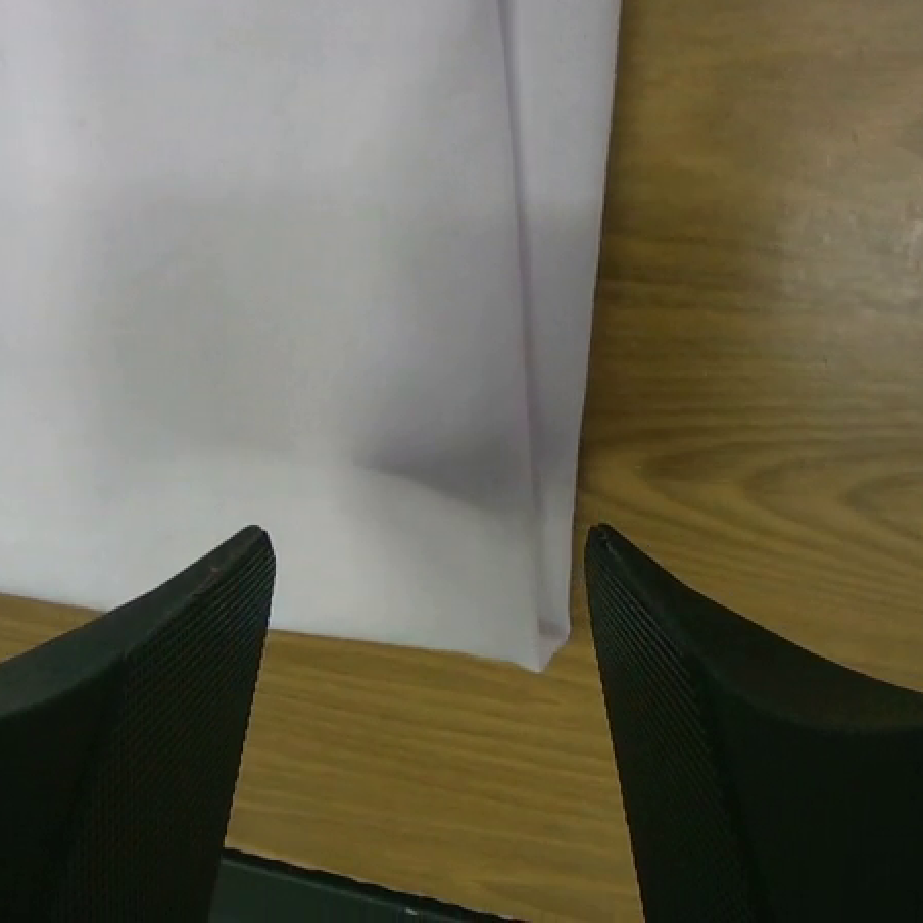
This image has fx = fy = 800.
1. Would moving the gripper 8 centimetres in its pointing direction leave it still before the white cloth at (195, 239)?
no
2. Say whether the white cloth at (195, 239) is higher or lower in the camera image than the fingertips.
higher
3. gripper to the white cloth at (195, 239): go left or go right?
left
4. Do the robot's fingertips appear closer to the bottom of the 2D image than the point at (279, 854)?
no
